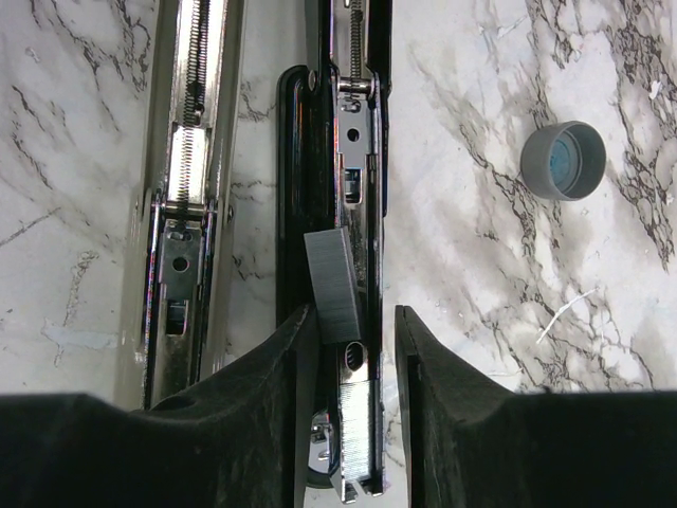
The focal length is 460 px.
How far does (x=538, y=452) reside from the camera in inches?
1.19

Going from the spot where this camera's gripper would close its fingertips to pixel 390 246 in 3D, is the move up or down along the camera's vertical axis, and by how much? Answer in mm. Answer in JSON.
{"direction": "up", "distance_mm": 23}

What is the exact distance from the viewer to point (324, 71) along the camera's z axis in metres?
0.137

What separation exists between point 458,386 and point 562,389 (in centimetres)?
17.2

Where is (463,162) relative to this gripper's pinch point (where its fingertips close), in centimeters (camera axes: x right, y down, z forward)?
(4.5, -5.7, 3.6)

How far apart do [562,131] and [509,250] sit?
0.054 m

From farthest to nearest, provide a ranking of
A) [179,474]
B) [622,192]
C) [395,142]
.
1. [622,192]
2. [395,142]
3. [179,474]

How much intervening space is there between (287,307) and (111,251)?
60mm

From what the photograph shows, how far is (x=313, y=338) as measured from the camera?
130 mm

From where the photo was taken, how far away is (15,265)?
14.7cm

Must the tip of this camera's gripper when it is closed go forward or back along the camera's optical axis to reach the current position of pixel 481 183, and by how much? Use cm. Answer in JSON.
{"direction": "forward", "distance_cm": 3.9}

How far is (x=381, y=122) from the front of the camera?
5.69 inches

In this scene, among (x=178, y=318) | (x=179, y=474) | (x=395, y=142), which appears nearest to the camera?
(x=179, y=474)

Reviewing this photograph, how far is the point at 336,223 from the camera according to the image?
143 mm

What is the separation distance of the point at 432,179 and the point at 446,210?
0.014 metres

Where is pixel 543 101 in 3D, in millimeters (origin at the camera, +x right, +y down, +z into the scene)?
(88, -66, 191)

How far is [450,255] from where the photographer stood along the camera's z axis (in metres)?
0.189

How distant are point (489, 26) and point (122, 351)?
0.597ft

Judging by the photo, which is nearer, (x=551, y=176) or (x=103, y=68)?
(x=103, y=68)

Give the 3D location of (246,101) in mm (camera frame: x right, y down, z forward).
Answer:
(-31, -52, 158)

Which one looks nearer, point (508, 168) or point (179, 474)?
point (179, 474)

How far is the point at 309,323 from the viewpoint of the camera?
0.416 feet

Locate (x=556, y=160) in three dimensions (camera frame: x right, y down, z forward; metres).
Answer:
(0.096, -0.041, 0.195)

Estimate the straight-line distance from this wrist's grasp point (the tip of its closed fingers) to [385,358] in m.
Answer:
0.047

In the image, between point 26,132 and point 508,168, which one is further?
point 508,168

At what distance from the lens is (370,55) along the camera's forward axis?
0.141 metres

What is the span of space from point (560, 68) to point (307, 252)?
0.463 ft
